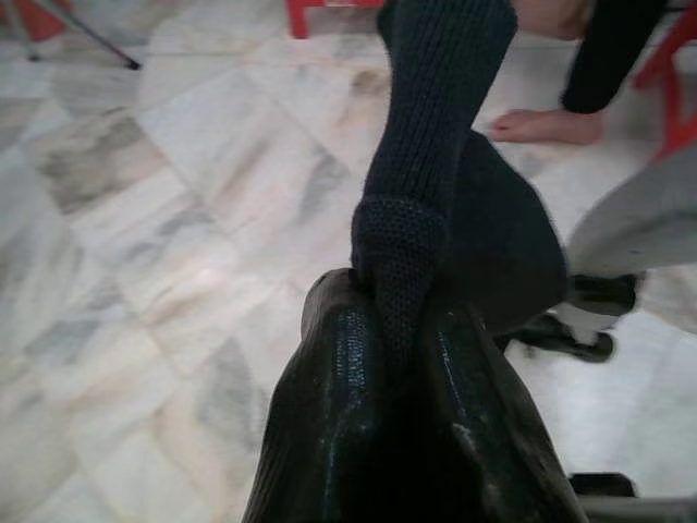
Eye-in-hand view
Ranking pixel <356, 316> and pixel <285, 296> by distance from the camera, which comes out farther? pixel <285, 296>
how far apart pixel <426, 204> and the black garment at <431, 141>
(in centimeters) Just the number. 1.0
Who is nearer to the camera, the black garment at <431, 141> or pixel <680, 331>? black garment at <431, 141>
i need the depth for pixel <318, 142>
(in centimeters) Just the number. 107.0
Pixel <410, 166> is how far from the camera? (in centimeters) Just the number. 7.1
